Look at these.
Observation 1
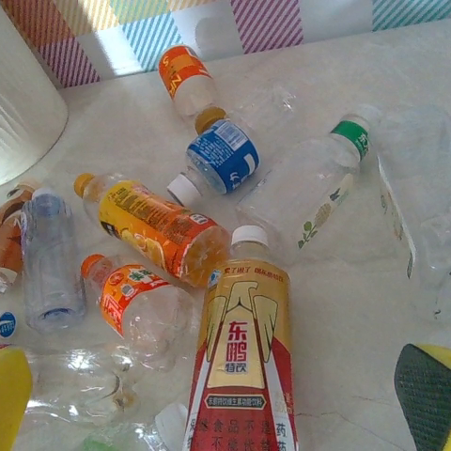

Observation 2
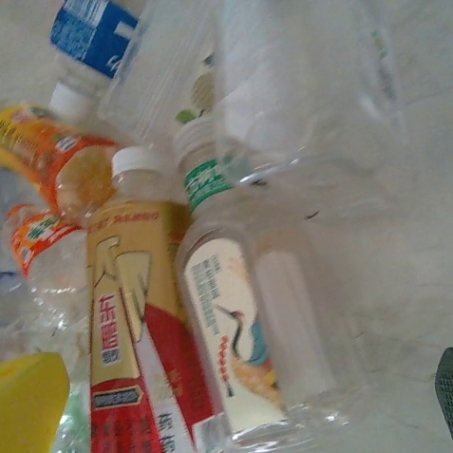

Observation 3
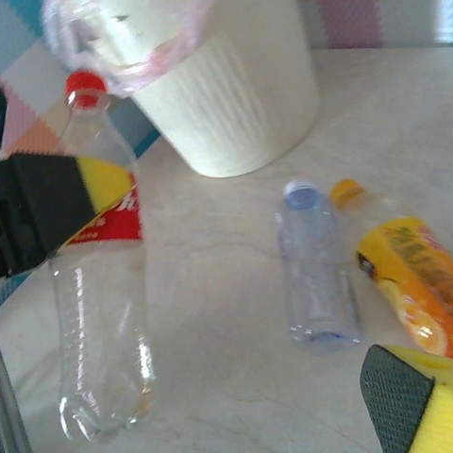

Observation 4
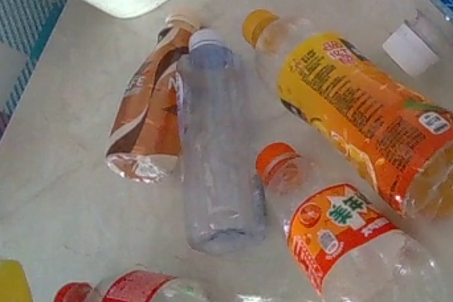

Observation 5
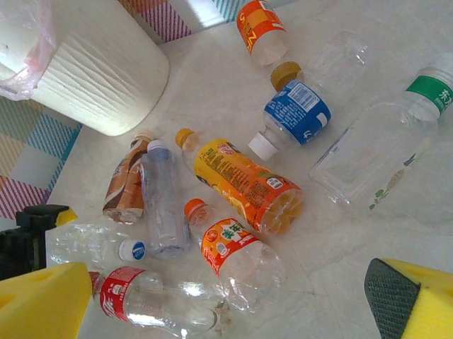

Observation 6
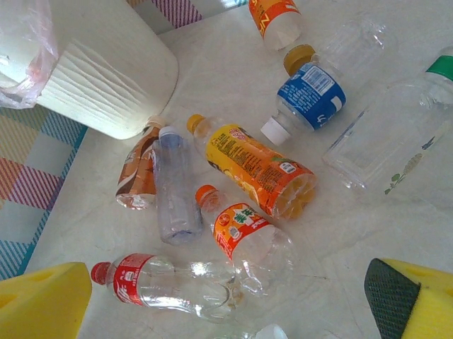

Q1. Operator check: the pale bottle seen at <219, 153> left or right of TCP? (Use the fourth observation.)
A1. Left

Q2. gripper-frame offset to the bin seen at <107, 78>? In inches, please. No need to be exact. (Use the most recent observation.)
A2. Left: 7 inches, up: 0 inches, forward: 15 inches

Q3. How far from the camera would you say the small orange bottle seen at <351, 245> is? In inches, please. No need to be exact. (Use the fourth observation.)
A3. 11 inches

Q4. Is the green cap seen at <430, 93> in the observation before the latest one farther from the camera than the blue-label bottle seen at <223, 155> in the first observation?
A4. No

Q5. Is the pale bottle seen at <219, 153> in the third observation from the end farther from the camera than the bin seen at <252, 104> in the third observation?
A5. No

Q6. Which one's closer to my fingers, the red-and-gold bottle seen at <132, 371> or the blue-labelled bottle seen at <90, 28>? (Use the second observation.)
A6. The red-and-gold bottle

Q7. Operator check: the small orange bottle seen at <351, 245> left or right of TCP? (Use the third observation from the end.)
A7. Right

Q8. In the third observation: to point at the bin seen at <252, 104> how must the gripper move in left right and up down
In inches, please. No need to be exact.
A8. Right: 4 inches, up: 0 inches

